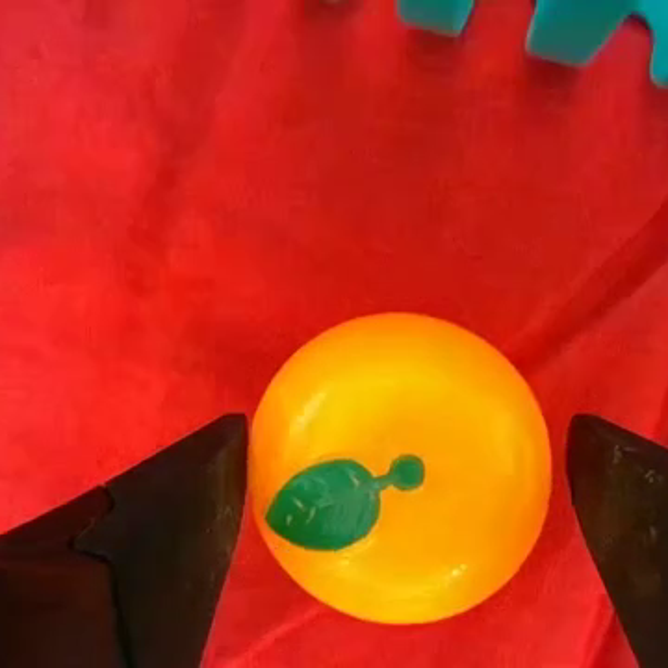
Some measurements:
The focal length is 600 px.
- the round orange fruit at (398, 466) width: 5.0cm
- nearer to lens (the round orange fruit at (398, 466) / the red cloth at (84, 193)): The round orange fruit
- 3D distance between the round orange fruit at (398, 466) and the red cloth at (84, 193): 9.4cm
